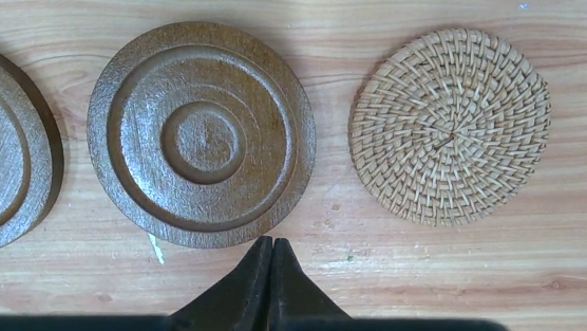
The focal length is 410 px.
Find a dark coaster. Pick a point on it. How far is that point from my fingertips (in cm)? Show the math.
Where the fingertips would meet: pixel (272, 249), depth ≈ 14.9 cm
Dark coaster: pixel (201, 123), depth ≈ 19.6 cm
Ahead = object depth - fingertip depth = 19.6 - 14.9 = 4.7 cm
Right of the fingertips ≈ -3.6 cm
Down from the fingertips ≈ -5.4 cm
Distance = sqrt(ahead^2 + right^2 + down^2) = sqrt(4.7^2 + (-3.6)^2 + (-5.4)^2) = 8.0 cm
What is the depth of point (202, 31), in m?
0.181
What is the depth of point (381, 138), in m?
0.202
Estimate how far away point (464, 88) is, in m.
0.197
